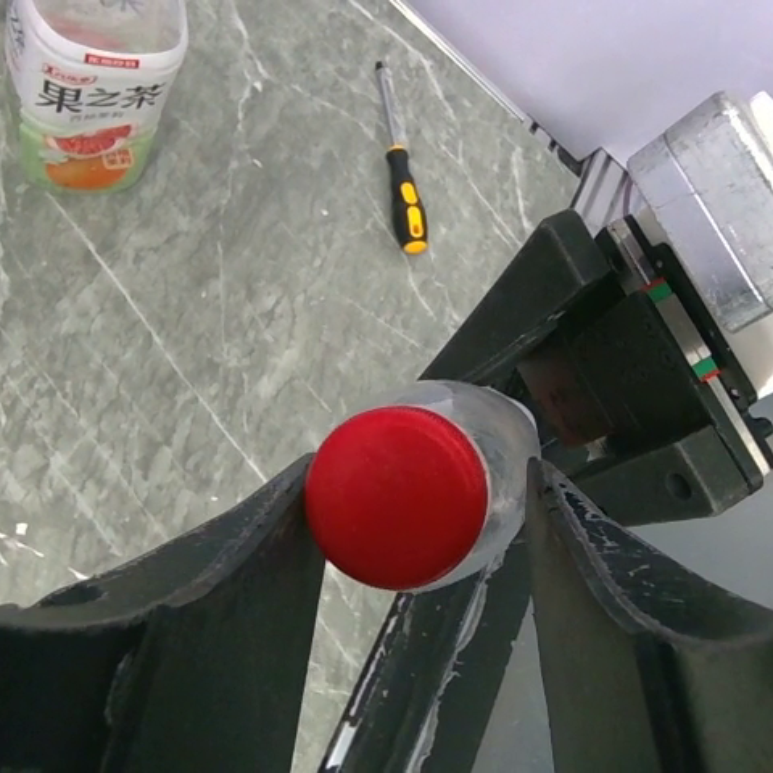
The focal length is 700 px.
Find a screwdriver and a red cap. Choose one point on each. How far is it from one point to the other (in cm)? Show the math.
Screwdriver: pixel (406, 205), depth ≈ 62.5 cm
Red cap: pixel (396, 487), depth ≈ 12.2 cm
Offset in the image plane ≈ 18.7 cm
Depth offset = 62.5 − 12.2 = 50.3 cm
Distance = √(offset in the image plane² + depth offset²) = √(18.7² + 50.3²) = 53.7 cm
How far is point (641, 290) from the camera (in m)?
0.187
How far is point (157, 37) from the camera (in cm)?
37.3
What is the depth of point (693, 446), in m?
0.177
